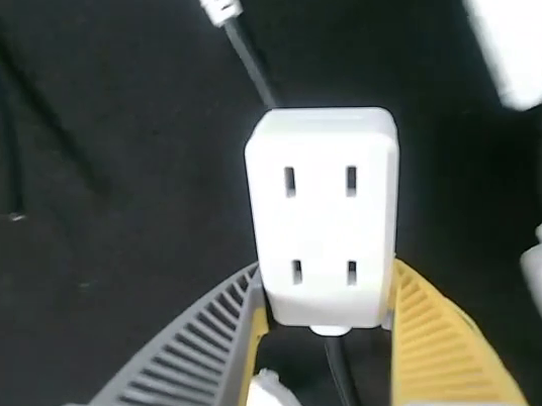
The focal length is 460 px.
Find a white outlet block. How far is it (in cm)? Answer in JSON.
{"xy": [322, 165], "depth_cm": 10.2}
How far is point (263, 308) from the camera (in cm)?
11.6
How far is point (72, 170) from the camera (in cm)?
18.2
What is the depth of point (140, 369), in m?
0.087
